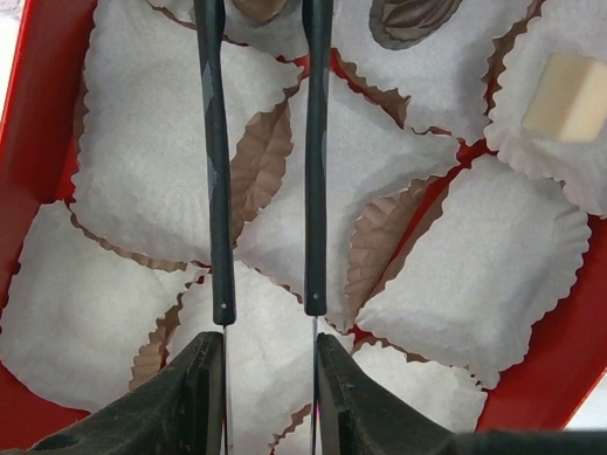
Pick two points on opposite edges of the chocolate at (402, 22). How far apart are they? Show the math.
True size ~ 2.5 cm
Opposite edges: (370, 22), (445, 22)
Size in pixels = 445 - 370 = 75 px
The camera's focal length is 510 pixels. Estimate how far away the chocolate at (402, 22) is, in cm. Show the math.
Depth = focal length * true size / size in pixels = 510 * 2.5 / 75 = 17.0 cm
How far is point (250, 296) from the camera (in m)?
0.216
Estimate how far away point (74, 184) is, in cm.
19.3
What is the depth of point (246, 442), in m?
0.236
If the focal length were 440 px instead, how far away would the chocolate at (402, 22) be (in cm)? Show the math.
Depth = focal length * true size / size in pixels = 440 * 2.5 / 75 = 14.7 cm
